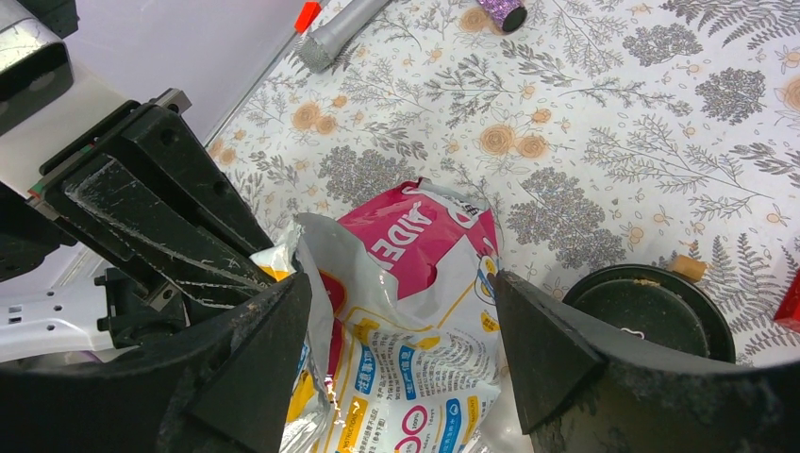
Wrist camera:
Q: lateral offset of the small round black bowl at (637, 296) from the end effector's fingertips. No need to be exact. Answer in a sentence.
My estimate is 206 millimetres to the right.
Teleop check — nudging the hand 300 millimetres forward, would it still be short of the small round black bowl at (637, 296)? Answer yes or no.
no
